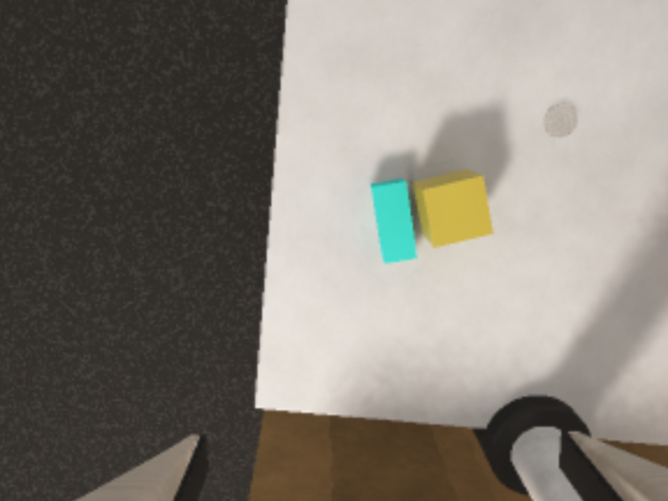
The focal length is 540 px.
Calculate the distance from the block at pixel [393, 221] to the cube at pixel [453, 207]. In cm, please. 4.9 cm.
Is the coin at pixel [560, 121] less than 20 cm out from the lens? No.
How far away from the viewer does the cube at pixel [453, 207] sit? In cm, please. 39.7 cm.
